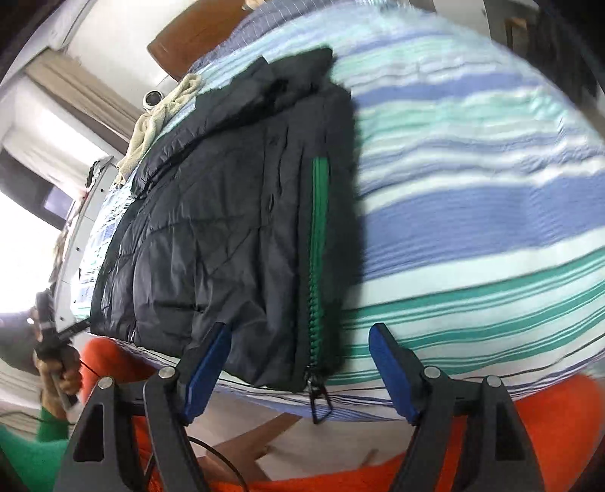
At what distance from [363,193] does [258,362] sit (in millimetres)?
139

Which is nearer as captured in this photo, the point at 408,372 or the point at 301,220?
the point at 408,372

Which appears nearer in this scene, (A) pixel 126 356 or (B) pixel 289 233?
(B) pixel 289 233

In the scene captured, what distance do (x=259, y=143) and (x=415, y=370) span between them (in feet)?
0.84

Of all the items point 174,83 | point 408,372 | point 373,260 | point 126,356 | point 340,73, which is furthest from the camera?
point 174,83

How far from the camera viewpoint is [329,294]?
0.437 ft

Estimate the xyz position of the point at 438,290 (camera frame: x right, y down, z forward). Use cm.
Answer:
(7.7, 1.6, 11.1)

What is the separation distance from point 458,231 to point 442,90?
0.21 metres

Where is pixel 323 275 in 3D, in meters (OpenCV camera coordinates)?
(0.014, 0.008, 0.132)

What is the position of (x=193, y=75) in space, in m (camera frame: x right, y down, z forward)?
(-0.499, -0.887, 0.757)

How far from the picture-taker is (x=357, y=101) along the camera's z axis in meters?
0.23

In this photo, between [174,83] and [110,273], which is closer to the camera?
[110,273]

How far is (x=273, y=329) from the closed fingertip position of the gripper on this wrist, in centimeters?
1.6

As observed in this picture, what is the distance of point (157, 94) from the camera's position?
57.30 inches

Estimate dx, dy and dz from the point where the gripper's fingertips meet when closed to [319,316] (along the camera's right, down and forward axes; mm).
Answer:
(11, -6, -3)

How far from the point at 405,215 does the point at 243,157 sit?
7.01 inches

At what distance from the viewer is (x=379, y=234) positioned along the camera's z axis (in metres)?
0.14

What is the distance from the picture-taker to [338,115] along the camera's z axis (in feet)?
0.63

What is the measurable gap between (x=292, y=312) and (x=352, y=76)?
344 millimetres

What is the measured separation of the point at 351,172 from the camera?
180mm

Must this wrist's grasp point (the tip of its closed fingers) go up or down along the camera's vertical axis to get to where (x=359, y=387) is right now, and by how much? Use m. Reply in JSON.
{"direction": "down", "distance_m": 0.039}

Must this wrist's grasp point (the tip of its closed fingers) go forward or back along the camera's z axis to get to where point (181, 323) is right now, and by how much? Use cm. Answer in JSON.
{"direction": "forward", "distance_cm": 4.5}

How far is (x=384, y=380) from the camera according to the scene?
8.5 centimetres

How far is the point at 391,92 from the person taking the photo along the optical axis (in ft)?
0.69

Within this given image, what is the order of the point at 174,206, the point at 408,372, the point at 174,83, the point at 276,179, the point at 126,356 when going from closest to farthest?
1. the point at 408,372
2. the point at 276,179
3. the point at 174,206
4. the point at 126,356
5. the point at 174,83

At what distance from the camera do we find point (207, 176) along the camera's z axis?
0.23 metres

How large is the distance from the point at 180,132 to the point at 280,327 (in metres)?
0.37
